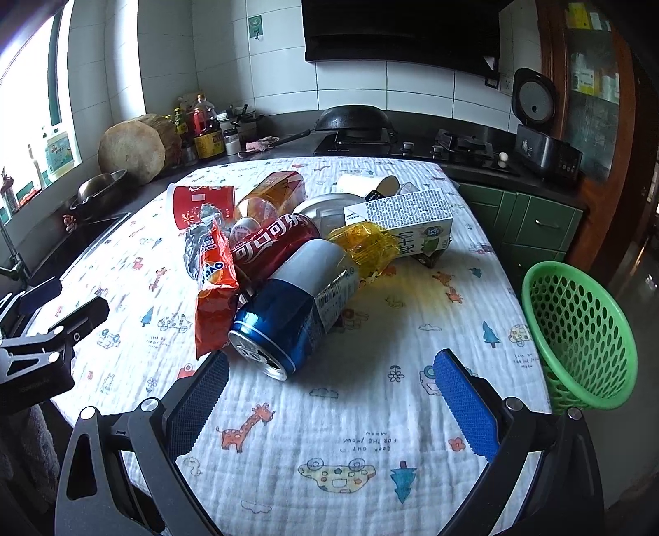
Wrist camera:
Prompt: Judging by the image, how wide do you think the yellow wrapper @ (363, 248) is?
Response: 50 millimetres

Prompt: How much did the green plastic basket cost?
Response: Can't tell from the photo.

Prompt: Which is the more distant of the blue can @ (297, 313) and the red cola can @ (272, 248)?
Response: the red cola can

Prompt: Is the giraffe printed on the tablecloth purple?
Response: No, the printed giraffe is orange-brown.

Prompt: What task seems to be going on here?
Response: It looks like a pile of empty cans, wrappers and other packaging is being sorted or cleared off the table.

